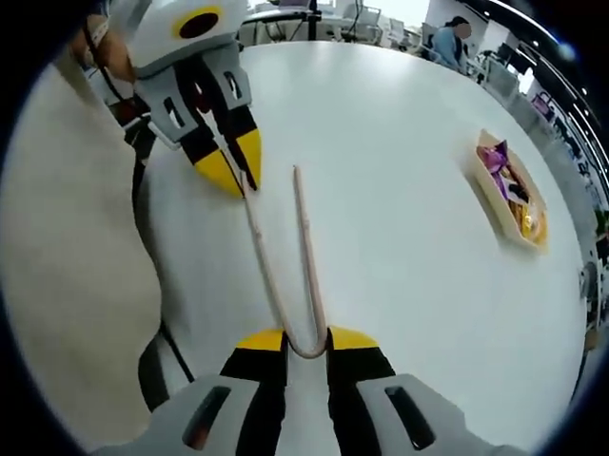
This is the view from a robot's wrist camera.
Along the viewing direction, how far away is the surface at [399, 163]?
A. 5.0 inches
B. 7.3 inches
B
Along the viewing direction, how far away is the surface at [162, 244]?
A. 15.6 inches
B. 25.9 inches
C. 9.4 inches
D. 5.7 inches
D
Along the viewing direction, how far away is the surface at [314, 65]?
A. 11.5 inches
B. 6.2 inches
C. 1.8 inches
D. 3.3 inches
A
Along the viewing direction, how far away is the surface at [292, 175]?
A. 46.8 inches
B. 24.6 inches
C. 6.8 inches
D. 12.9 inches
C
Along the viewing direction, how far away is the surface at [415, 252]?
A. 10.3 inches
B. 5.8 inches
B
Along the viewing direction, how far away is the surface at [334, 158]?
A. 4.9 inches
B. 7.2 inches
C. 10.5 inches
B
